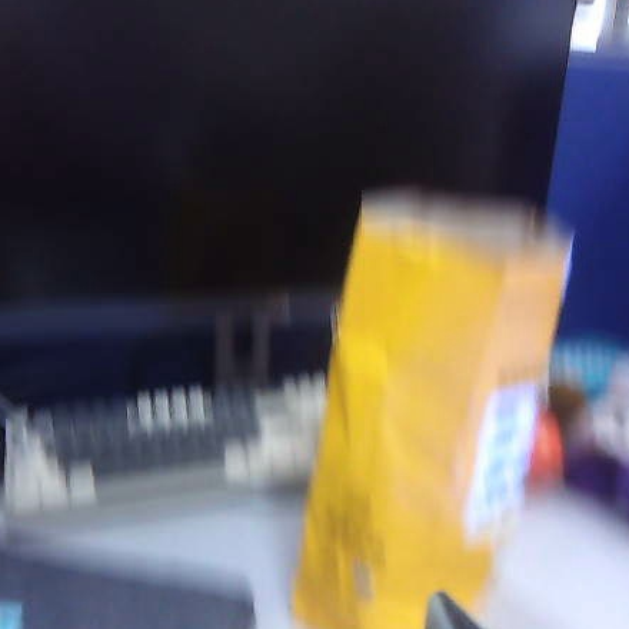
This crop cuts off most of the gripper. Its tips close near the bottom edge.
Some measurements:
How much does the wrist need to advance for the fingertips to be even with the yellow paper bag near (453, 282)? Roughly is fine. Looks like 10 in.
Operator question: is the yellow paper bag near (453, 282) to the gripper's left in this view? no
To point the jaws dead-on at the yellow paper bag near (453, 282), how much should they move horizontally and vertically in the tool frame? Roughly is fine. You'd move 5 in right and 2 in down.
